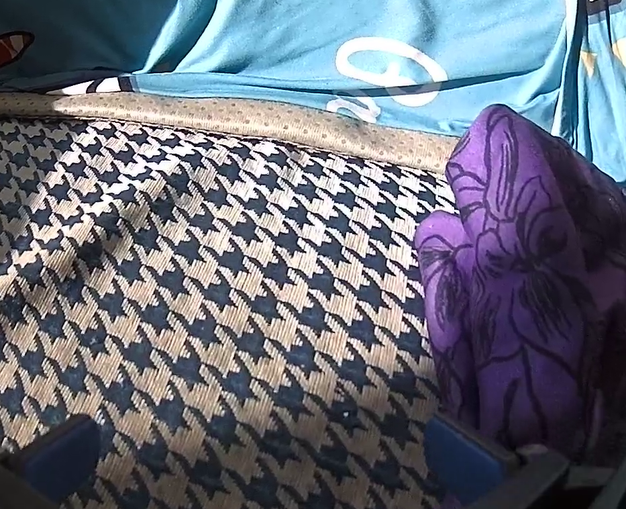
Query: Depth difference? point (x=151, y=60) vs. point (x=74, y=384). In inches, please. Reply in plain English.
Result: Around 5.6 inches, I think.
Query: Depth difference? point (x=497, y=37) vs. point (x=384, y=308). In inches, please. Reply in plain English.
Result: Around 2.2 inches, I think.
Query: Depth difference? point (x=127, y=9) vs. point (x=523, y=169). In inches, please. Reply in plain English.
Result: Around 5.2 inches, I think.
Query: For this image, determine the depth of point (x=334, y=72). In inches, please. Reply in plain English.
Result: That's 13.4 inches.
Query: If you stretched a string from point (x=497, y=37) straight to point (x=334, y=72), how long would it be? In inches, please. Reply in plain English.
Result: I get 4.7 inches.
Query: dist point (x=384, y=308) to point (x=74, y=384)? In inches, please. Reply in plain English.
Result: That's roughly 6.1 inches.
